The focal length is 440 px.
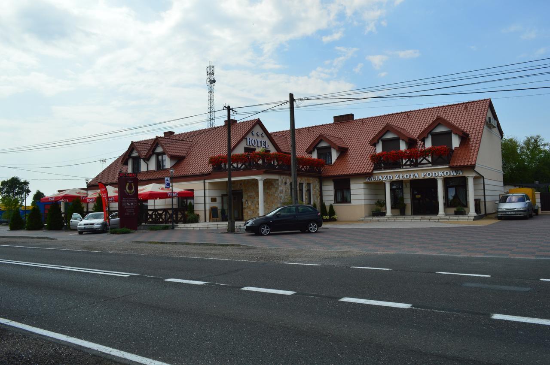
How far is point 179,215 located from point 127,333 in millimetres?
25992

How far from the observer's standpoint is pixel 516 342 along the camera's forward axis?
4676 mm

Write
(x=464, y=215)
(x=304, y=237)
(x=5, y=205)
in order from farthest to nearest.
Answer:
(x=5, y=205), (x=464, y=215), (x=304, y=237)

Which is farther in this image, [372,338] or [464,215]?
[464,215]

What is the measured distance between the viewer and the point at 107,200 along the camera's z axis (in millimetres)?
28500

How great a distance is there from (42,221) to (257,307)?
33.8 meters

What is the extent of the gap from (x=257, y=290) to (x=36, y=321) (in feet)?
11.2

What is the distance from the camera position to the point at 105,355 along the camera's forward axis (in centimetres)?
462

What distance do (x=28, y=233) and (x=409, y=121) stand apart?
1137 inches

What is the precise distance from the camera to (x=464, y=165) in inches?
1073

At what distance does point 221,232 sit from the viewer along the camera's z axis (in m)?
23.9

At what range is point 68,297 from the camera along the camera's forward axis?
7578 mm

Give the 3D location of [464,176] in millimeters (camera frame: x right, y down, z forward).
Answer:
(12240, -416, 28094)

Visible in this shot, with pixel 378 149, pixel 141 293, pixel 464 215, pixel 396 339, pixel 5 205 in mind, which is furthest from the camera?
pixel 5 205

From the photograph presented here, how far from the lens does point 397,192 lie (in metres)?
32.2

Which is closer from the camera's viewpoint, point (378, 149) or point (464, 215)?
point (464, 215)

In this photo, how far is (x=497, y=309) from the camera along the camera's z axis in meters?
6.02

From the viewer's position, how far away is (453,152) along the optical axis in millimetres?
28922

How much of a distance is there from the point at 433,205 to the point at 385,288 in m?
25.3

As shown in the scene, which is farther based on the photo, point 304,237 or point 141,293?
point 304,237

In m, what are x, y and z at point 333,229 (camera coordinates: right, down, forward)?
(3.22, 2.59, 24.08)

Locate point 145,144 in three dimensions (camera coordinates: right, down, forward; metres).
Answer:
(-11.31, -3.30, 38.00)

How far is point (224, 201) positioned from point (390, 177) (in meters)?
12.1
